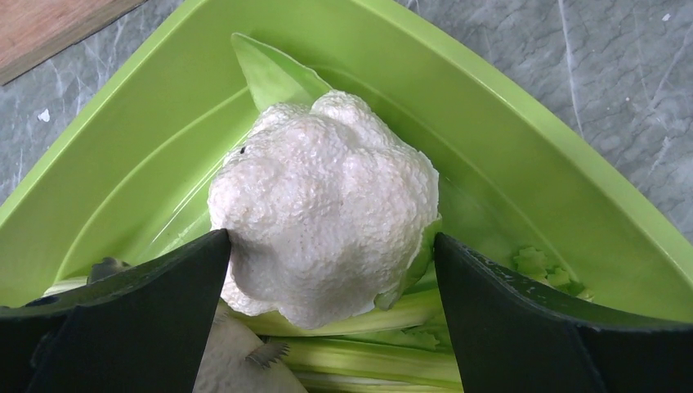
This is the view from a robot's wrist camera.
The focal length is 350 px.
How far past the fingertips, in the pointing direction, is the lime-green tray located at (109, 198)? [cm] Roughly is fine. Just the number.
5
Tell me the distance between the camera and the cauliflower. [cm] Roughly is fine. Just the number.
13
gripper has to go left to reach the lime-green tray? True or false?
True
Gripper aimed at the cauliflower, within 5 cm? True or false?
True
